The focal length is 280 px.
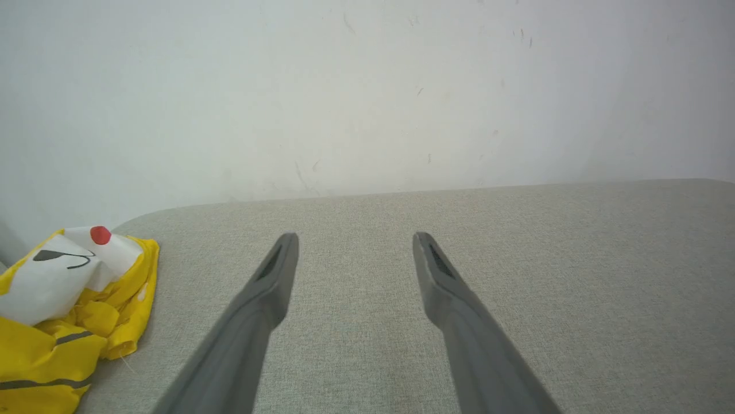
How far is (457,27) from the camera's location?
1.456 feet

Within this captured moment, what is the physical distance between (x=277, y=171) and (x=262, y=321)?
53.7 cm

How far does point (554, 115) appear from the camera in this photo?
0.531m

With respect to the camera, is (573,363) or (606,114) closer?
(573,363)

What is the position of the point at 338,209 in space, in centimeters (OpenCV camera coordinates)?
(-3.7, 1.3, 40.7)

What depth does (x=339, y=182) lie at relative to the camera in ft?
1.961

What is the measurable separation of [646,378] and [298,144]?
538mm

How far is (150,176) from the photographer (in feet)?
1.885

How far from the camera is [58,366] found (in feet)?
0.605

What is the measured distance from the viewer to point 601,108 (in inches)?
20.68

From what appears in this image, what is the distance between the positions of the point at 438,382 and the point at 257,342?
0.580ft

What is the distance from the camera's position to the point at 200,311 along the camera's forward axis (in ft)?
0.859

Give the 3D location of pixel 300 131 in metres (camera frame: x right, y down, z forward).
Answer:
(-0.120, -0.127, 0.533)

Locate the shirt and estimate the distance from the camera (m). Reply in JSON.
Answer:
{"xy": [57, 322], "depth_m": 0.204}

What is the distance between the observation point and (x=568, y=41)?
45.8cm

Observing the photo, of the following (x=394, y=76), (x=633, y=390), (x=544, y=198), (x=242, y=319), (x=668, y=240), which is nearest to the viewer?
(x=242, y=319)

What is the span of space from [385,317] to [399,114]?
15.05 inches

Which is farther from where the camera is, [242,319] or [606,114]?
[606,114]
